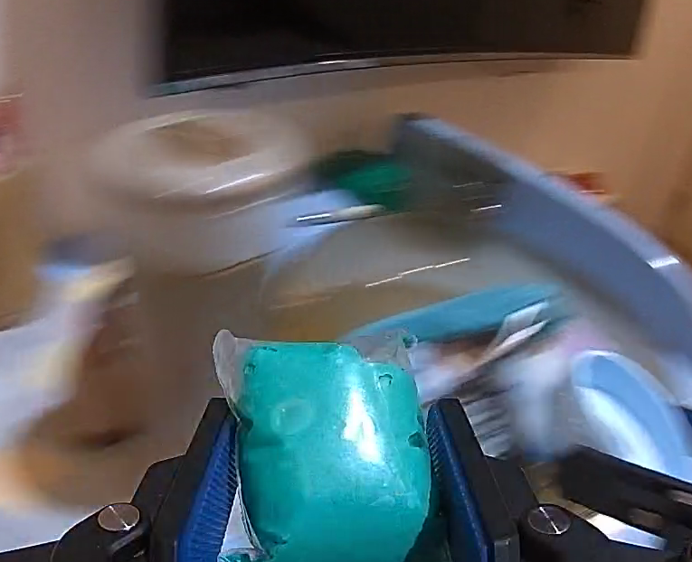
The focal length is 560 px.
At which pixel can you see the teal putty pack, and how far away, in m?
[333, 463], 0.096 m

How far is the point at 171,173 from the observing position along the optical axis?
16.7 centimetres

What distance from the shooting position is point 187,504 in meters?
0.08

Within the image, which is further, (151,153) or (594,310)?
(594,310)

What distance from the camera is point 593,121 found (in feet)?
3.89

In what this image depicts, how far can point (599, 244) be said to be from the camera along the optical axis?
0.51 m

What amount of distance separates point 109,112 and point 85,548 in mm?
433

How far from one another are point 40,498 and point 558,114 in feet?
3.54

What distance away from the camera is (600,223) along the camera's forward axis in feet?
1.63

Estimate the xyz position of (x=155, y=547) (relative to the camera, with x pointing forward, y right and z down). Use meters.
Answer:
(0.072, -0.028, 0.040)

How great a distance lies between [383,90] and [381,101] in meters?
0.01

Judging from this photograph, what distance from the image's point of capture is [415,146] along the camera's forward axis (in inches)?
24.51

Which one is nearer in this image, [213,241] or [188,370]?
[213,241]

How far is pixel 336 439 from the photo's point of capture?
0.324 feet

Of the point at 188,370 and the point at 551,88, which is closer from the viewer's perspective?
the point at 188,370

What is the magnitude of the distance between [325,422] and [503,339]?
0.23 meters

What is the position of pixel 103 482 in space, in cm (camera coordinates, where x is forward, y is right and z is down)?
(27.8, -13.6, 11.4)

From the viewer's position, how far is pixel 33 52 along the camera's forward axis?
1.146 feet
